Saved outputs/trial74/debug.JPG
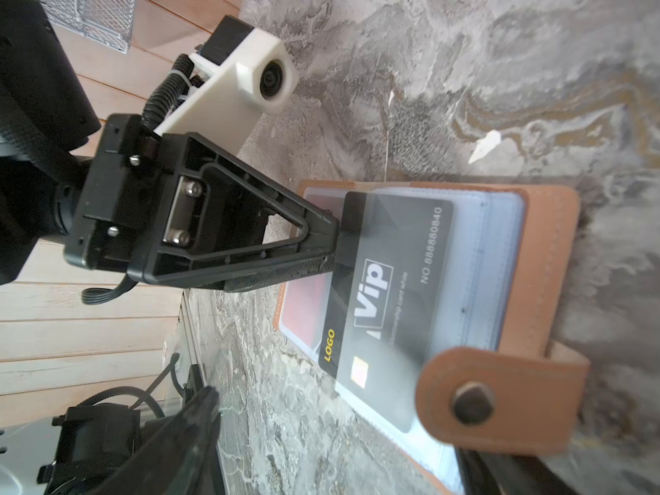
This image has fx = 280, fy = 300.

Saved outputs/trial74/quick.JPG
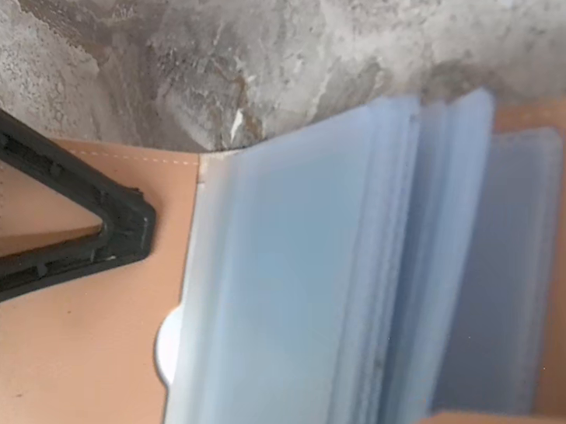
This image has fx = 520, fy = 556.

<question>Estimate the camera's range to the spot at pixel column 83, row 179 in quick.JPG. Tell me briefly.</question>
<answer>Depth: 12.5 cm.</answer>
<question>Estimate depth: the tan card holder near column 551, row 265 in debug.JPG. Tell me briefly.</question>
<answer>7.9 cm.</answer>
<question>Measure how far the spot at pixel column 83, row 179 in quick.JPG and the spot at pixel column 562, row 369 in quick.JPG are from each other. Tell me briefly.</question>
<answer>About 10.4 cm apart.</answer>
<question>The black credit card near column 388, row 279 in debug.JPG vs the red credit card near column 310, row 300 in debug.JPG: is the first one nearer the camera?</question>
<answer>yes</answer>
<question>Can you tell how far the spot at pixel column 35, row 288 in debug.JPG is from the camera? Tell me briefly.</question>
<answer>About 47.7 cm.</answer>
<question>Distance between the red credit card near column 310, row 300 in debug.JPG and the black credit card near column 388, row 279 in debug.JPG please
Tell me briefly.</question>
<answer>Approximately 6.1 cm.</answer>
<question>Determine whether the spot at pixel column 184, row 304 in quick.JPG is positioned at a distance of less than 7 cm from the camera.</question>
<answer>no</answer>
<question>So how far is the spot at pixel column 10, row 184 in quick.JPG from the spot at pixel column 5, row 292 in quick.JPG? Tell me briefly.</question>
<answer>Roughly 2.7 cm in a straight line.</answer>
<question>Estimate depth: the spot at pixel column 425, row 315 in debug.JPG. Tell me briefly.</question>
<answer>Roughly 10.5 cm.</answer>
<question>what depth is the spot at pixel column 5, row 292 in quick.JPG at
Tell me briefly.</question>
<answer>I'd estimate 12.0 cm.</answer>
